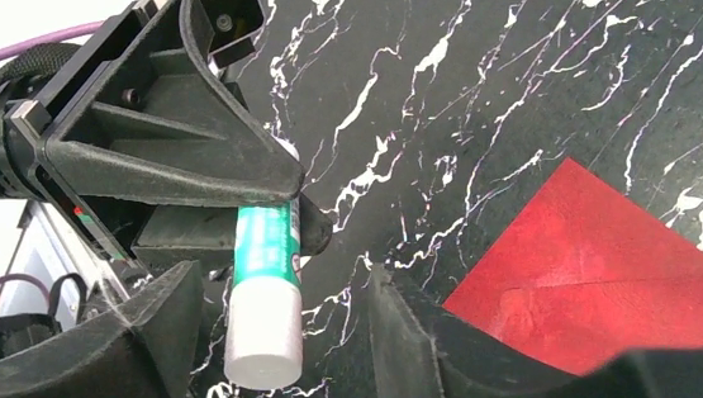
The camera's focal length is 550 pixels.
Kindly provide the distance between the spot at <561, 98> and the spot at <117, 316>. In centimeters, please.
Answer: 28.9 centimeters
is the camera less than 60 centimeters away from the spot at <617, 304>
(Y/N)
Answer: Y
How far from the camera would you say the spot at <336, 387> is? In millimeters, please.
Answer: About 390 millimeters.
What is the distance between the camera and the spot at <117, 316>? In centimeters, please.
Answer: Looks like 10.0 centimeters.
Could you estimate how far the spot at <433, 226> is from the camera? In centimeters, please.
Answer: 36.1 centimeters, roughly.
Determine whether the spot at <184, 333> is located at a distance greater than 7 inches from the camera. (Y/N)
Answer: N
